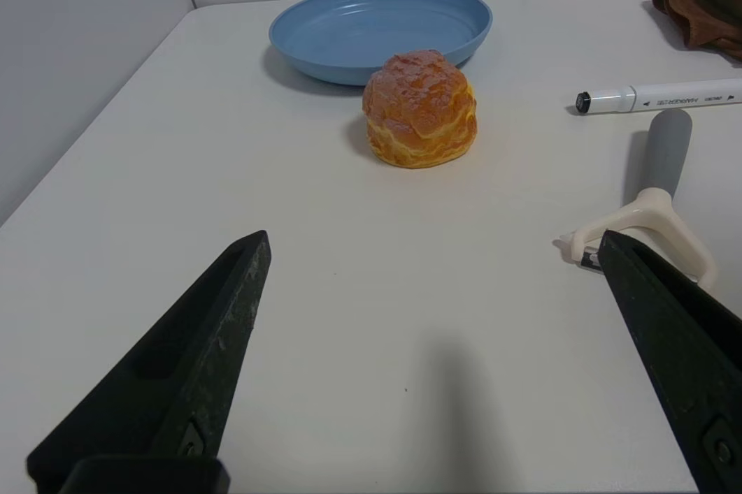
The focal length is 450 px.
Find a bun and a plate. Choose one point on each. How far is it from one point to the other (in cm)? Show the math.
Bun: at (417, 91), depth ≈ 25.9 cm
Plate: at (337, 37), depth ≈ 44.0 cm
Gap across the image ≈ 13.9 cm
Depth gap = 44.0 - 25.9 = 18.1 cm
Distance = √(gap across the image² + depth gap²) = √(13.9² + 18.1²) = 22.8 cm
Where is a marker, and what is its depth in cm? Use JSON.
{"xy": [636, 98], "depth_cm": 31.1}
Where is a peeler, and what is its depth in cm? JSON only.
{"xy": [647, 214], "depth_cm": 23.1}
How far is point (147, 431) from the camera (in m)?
0.06
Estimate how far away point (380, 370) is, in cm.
19.2
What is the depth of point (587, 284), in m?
0.22
